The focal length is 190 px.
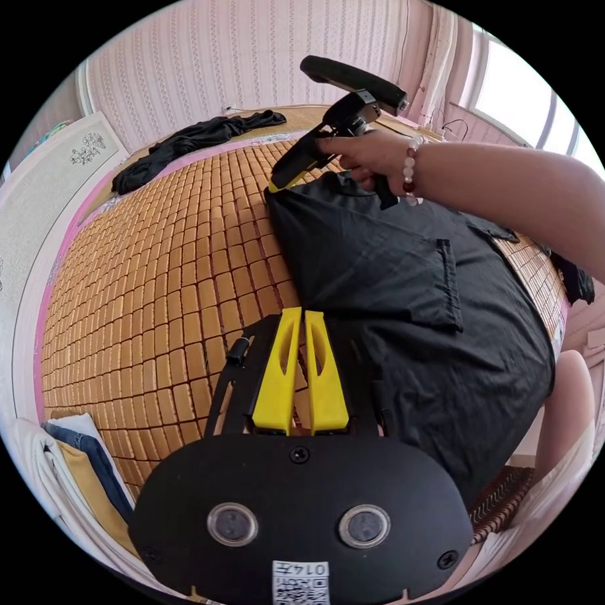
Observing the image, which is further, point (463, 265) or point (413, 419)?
point (463, 265)

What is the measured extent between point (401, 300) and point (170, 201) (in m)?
0.526

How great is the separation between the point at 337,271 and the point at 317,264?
2.8 centimetres

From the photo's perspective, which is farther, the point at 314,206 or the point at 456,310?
the point at 314,206

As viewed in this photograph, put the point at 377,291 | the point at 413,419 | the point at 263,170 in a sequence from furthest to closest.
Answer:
the point at 263,170, the point at 377,291, the point at 413,419

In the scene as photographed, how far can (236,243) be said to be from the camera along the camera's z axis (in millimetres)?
262

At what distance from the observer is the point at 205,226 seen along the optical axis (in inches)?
11.25

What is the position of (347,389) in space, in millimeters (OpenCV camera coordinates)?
(18, 35, 70)

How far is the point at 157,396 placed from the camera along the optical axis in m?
0.165

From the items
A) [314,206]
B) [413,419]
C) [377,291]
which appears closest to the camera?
[413,419]

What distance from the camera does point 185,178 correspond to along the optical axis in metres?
0.398

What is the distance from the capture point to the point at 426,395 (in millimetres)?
167

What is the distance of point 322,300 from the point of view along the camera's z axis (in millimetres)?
211

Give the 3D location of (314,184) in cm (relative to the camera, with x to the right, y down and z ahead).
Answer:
(2.2, -23.4, 32.7)

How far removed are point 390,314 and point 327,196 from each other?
24.6cm

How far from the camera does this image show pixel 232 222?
284 mm

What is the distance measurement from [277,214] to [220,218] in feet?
0.349

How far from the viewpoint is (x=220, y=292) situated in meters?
0.227

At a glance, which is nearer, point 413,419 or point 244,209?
point 413,419

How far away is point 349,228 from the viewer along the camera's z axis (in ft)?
0.906

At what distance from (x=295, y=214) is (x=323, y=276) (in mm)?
118

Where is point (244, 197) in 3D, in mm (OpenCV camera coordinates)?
(-113, -201, 317)

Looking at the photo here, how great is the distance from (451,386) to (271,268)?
27.8 cm
